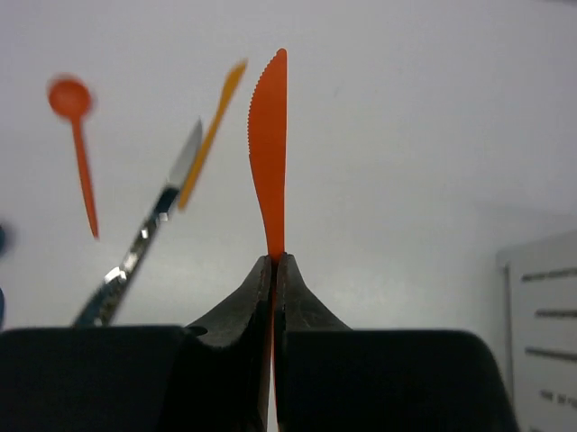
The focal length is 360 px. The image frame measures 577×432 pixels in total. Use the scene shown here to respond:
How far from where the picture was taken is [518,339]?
320 mm

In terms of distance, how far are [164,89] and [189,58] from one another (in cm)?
5.1

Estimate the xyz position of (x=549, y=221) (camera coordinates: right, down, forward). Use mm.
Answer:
(277, 4, 377)

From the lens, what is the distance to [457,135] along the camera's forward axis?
0.403 metres

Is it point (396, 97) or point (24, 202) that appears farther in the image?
point (396, 97)

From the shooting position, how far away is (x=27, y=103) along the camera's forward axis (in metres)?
0.395

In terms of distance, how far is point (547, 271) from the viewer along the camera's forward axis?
297mm

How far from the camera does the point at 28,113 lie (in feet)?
1.285

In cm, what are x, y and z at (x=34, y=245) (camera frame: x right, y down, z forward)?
(-25.4, 2.7, 35.1)

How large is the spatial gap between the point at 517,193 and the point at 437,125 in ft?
0.374

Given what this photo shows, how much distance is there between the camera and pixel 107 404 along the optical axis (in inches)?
1.16

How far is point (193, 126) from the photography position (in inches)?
15.54

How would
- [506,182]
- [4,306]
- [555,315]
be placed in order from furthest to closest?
[506,182]
[4,306]
[555,315]

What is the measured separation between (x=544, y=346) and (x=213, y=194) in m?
0.328

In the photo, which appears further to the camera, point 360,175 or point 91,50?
point 91,50

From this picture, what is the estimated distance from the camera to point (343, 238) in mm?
364

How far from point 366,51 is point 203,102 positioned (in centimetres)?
20.7
